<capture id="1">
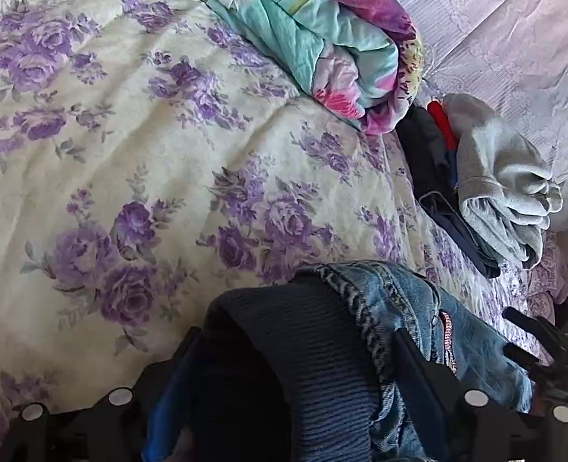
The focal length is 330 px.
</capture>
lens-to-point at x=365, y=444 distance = 3.2 in
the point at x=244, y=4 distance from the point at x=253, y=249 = 8.0 in
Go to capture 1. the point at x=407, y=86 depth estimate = 9.8 in
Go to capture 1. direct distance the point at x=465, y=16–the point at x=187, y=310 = 28.5 in
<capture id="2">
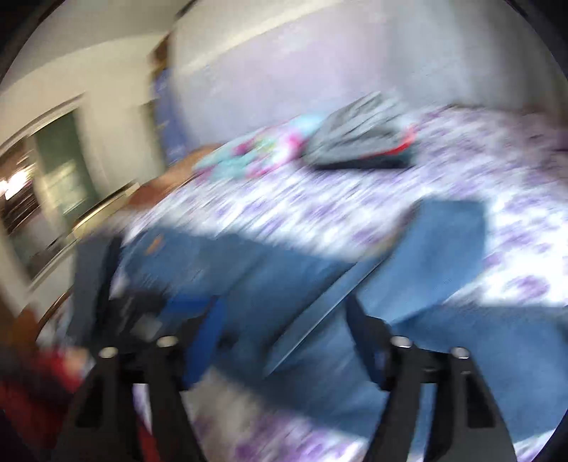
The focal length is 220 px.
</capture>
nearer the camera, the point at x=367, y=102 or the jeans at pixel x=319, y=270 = the jeans at pixel x=319, y=270
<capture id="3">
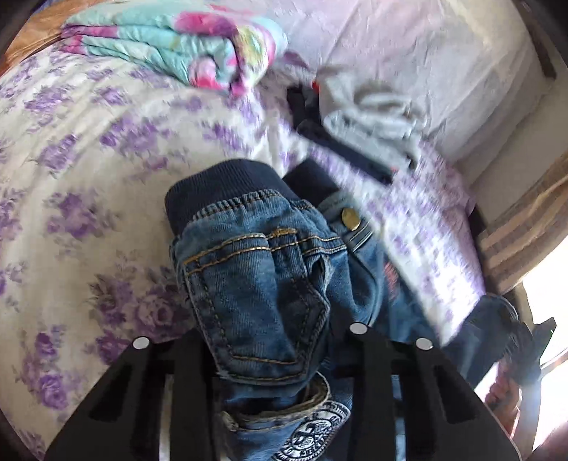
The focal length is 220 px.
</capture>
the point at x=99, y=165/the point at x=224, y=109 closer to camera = the point at x=99, y=165
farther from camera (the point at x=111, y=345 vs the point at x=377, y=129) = the point at x=377, y=129
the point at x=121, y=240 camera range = 4.4 in
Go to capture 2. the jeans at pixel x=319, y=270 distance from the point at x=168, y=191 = 32.7 in
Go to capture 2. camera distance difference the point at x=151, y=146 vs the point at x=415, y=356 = 58.8 in
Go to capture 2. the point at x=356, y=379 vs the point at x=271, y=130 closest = the point at x=356, y=379
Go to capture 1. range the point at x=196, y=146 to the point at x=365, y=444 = 5.4 in
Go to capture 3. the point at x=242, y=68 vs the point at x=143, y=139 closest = the point at x=143, y=139
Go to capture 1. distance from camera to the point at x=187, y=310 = 4.2 in
